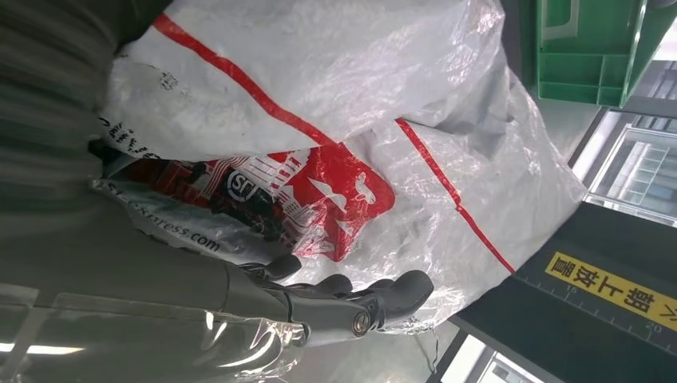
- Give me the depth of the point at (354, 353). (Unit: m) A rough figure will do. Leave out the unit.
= 0.39
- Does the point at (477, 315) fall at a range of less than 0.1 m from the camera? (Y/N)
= N
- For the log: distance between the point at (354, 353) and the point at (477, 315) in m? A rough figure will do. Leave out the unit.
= 0.16
